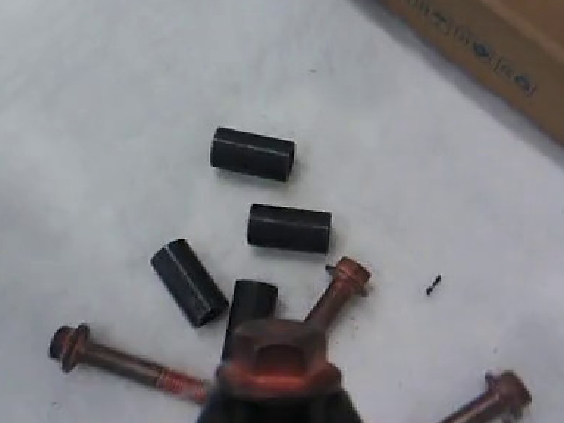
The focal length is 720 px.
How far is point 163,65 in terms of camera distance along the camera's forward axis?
0.324 metres

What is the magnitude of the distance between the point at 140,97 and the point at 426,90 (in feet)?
0.419

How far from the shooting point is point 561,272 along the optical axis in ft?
0.969

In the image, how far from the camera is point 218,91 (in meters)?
0.320

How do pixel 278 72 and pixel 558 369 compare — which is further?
pixel 278 72

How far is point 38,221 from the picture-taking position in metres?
0.309

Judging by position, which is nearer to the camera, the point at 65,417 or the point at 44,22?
the point at 65,417

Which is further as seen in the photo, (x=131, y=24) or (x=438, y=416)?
(x=131, y=24)

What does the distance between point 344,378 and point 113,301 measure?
0.331 feet

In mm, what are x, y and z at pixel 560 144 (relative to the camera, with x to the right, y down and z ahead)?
(118, -28, 307)

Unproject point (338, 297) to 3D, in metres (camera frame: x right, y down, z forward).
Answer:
(0.023, 0.035, 0.287)

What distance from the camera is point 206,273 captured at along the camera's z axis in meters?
0.290

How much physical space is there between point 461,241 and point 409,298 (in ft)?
0.109

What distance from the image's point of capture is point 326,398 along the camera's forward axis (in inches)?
3.94

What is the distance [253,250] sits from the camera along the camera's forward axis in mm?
302

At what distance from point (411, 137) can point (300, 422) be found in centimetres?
23.1

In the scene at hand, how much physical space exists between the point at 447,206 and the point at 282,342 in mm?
212

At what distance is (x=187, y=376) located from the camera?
0.286 metres

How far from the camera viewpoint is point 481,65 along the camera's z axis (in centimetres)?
30.4

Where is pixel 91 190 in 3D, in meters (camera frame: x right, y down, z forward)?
(-0.083, -0.009, 0.312)

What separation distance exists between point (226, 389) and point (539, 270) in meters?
0.225
